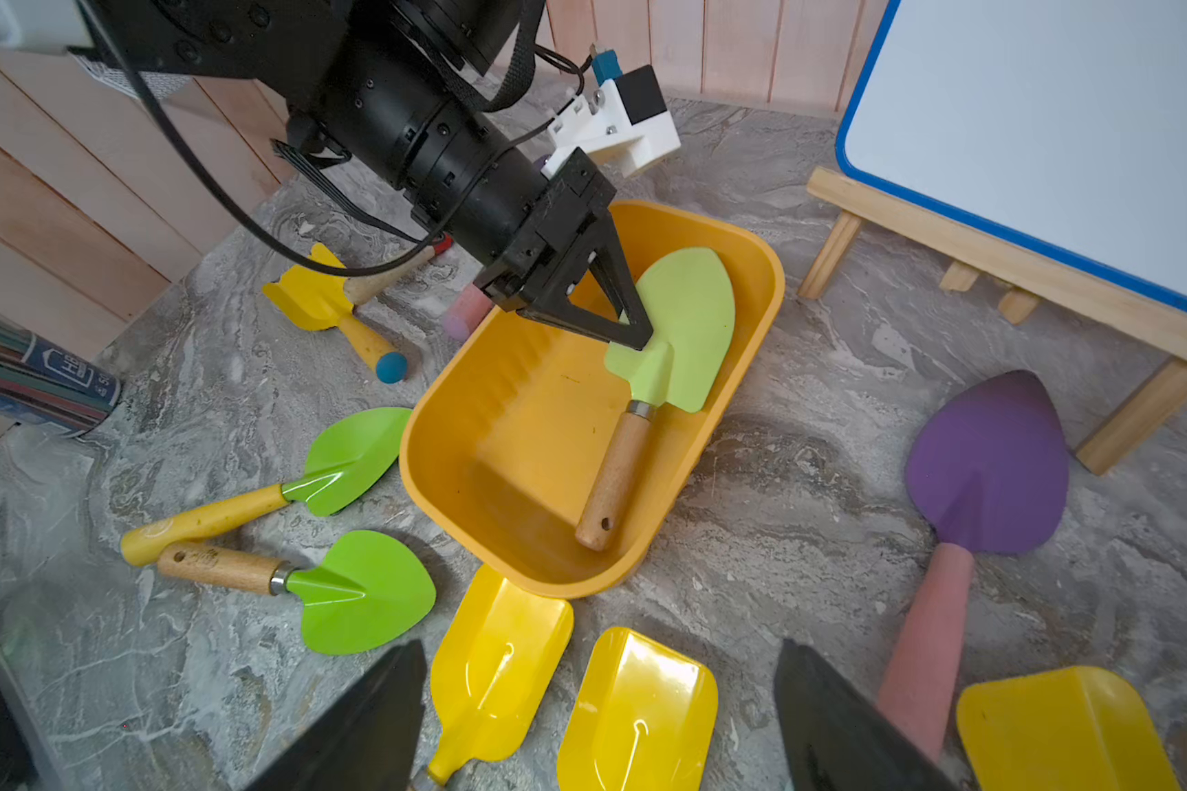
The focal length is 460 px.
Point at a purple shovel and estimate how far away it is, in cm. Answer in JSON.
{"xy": [989, 465], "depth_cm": 25.9}
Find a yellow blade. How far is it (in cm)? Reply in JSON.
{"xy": [508, 633], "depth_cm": 26.8}
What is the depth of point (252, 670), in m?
0.30
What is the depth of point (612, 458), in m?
0.29
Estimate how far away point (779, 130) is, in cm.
44.4
